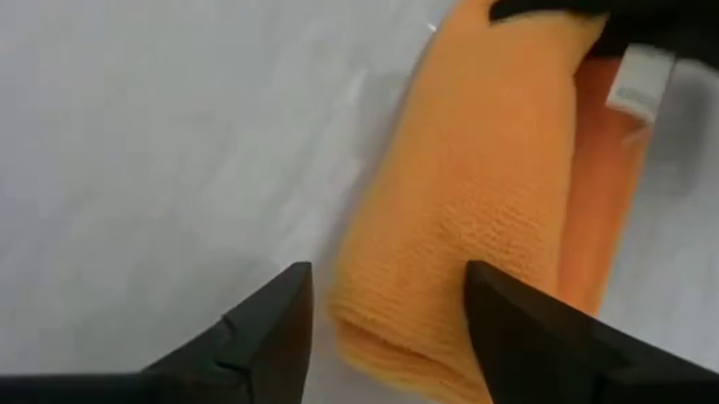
From where this photo was taken, how far away is the surface at (561, 41), in inches? Digits only.
Answer: 5.5
The surface at (246, 150) to the surface at (407, 276), how far, in inches? Digits only.
Answer: 2.6
Does the surface at (246, 150) appear closer to the camera than the towel at (491, 216) in this picture? Return a boolean.
Answer: False
How far is the surface at (407, 276) from me, looking through this camera, in inches? Digits only.
Answer: 4.5
Is the gap between the camera and the surface at (527, 13) smaller than 8 inches? Return a boolean.
Answer: True
